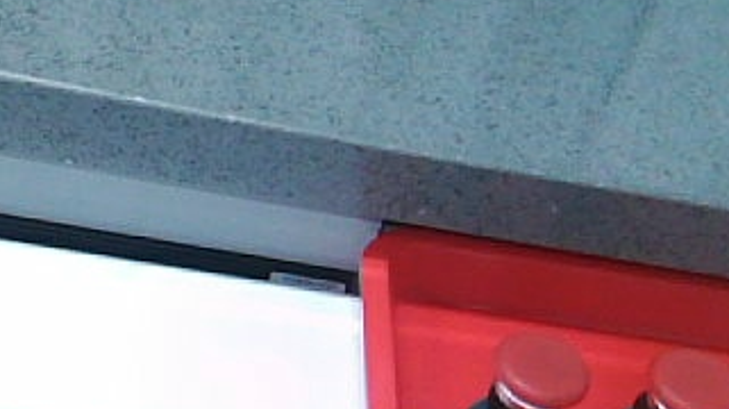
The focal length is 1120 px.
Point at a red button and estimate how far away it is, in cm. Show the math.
Pixel: (541, 371)
Endpoints: (497, 365), (589, 380)
Apparent size = sqrt((589 - 497)^2 + (380 - 365)^2) = 93 px
Physical size: about 3.6 cm
Depth = focal length * physical size / apparent size = 1120 * 3.6 / 93 = 43.4 cm
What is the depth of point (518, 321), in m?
0.561
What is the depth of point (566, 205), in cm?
50.1
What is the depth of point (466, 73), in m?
0.538
